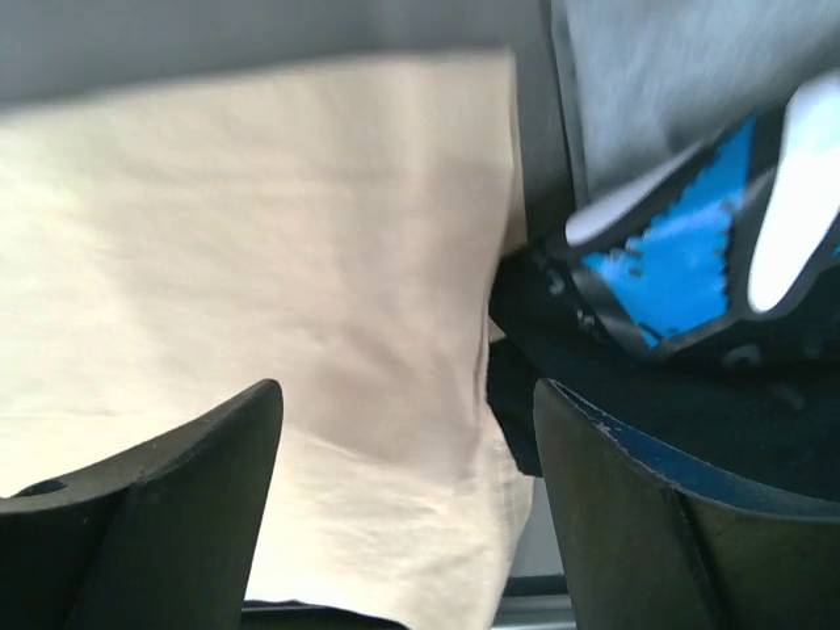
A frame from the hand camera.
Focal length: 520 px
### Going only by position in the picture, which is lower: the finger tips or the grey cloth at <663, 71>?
the finger tips

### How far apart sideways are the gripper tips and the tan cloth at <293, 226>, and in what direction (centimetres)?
left 5.0 cm

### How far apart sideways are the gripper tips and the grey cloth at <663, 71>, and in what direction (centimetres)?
right 8.2 cm

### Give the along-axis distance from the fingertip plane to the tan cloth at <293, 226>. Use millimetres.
about 90 mm

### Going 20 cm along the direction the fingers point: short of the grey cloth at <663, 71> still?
no

